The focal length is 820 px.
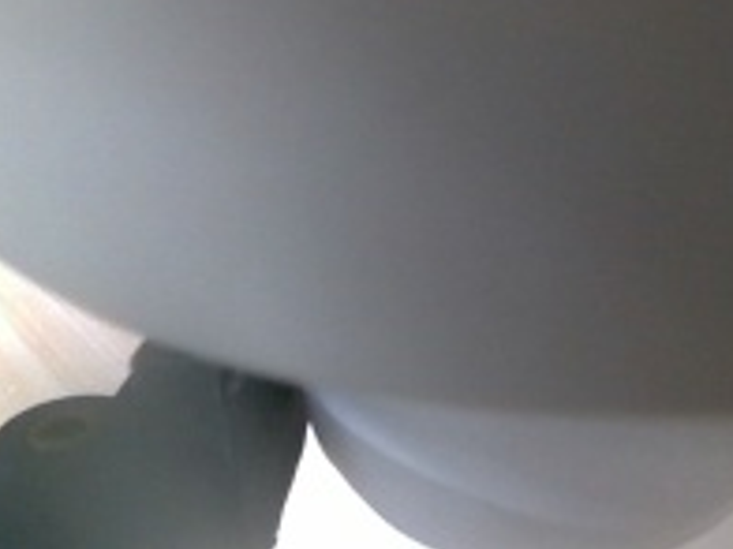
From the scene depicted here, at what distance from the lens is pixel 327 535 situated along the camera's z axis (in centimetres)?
21.5

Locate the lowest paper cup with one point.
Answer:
(536, 491)

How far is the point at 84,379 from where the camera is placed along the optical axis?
0.275 m

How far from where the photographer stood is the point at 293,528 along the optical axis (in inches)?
8.69

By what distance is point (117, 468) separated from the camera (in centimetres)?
6.6

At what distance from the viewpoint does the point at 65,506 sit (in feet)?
0.205

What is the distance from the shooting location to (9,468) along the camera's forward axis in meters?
0.066

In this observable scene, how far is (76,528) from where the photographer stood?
61 mm

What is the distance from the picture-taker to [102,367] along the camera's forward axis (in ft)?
0.913

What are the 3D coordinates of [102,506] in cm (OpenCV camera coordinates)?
(-1.9, 1.7, 6.2)
